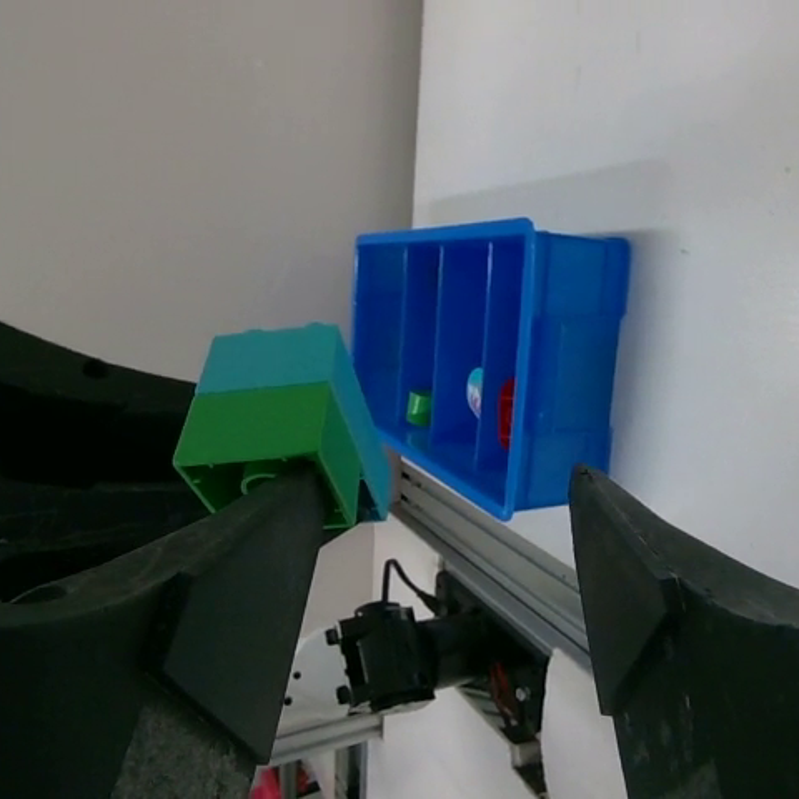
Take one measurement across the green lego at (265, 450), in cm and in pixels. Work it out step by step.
True size ≈ 4.0 cm
Edges: (178, 443), (357, 459)
Size in the image = √((357 − 178)² + (459 − 443)²) = 180 px
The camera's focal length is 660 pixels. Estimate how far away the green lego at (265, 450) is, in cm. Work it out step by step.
Distance from the camera = focal length × true size / size in the image = 660 × 4.0 / 180 = 14.7 cm
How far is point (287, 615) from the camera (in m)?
0.121
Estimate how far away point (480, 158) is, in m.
0.626
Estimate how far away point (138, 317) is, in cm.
71.3
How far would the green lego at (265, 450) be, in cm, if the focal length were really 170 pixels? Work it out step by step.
Distance from the camera = focal length × true size / size in the image = 170 × 4.0 / 180 = 3.8 cm
